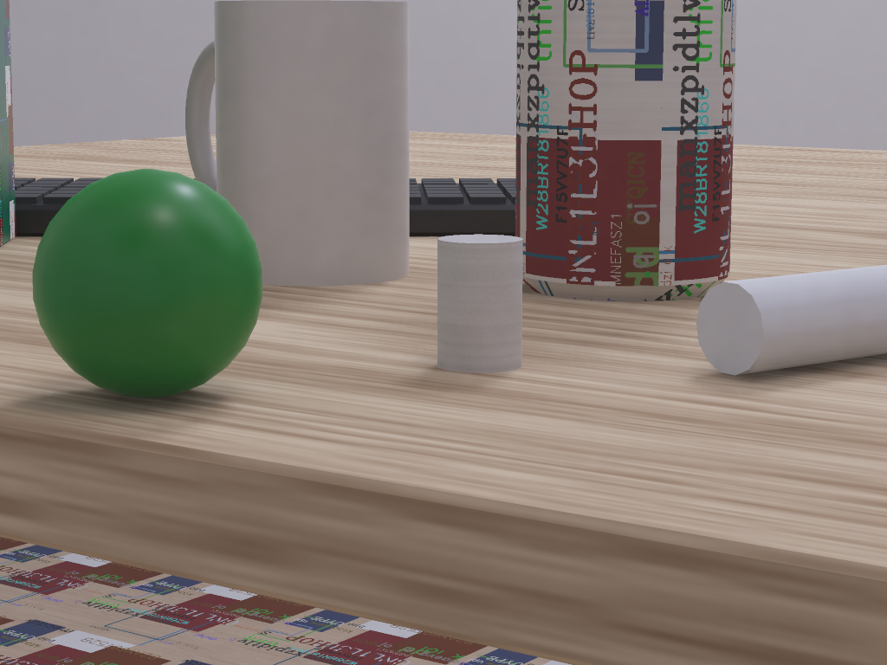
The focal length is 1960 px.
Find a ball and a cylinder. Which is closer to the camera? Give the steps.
Ball: pixel (147, 283), depth ~ 46.0 cm
Cylinder: pixel (479, 303), depth ~ 52.4 cm
Depths: 46.0 < 52.4
Closer: ball
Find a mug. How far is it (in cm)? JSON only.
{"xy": [309, 134], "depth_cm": 69.4}
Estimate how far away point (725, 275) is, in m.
0.681
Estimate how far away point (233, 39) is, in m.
0.701
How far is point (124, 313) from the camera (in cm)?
46.0
